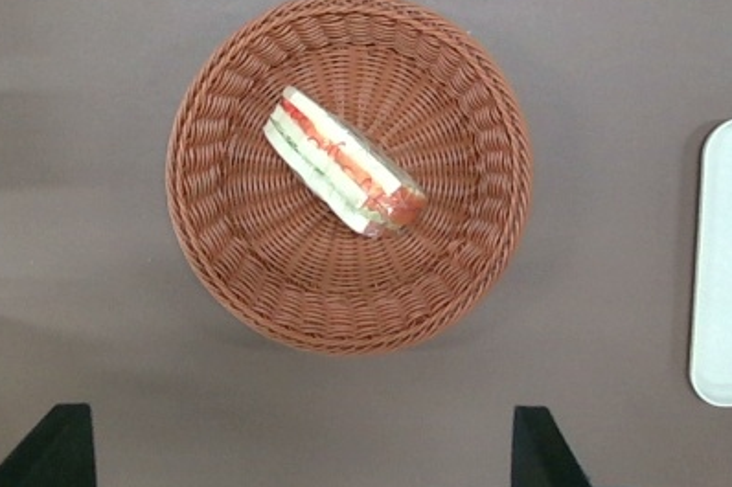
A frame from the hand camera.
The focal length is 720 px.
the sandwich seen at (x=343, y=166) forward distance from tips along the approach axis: 0.365 meters
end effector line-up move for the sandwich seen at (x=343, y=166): 0.000 meters to the right, 0.008 meters up
